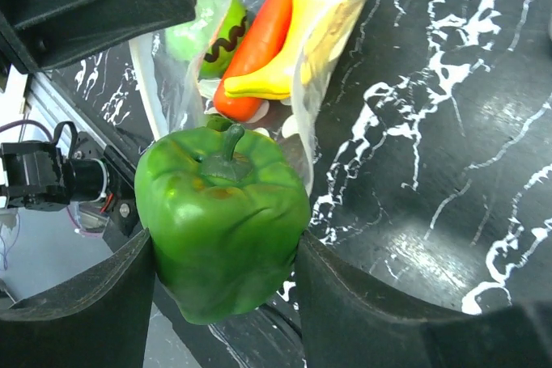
How wide is the green toy near (222, 199), so I know how far to open the claw (cm)? Number only.
Answer:
5.9
So how far away from us is the green toy near (222, 199) in this picture (cm)? Number only.
Answer:
11.6
